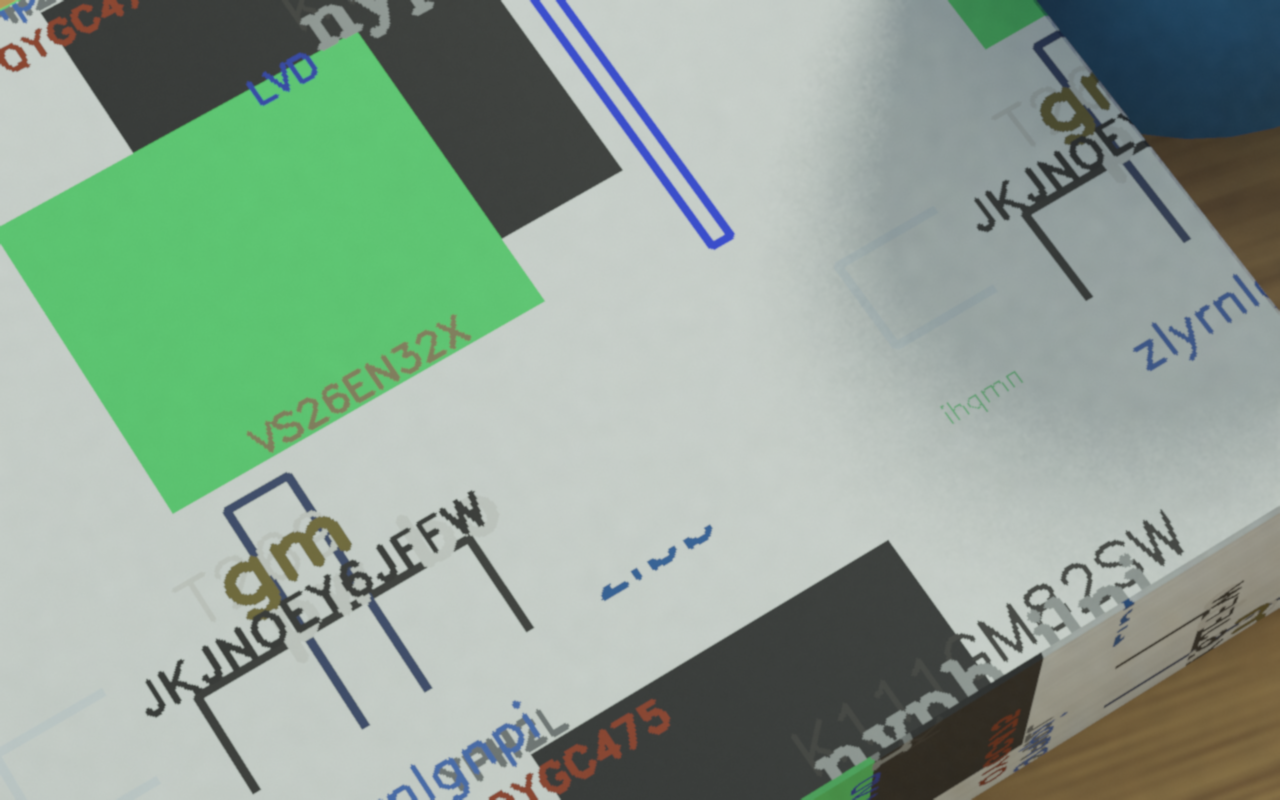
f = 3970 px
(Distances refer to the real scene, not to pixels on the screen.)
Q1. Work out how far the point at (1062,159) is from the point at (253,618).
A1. 15 cm

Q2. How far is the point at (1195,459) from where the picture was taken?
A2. 61 cm

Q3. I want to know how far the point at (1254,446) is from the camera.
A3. 61 cm

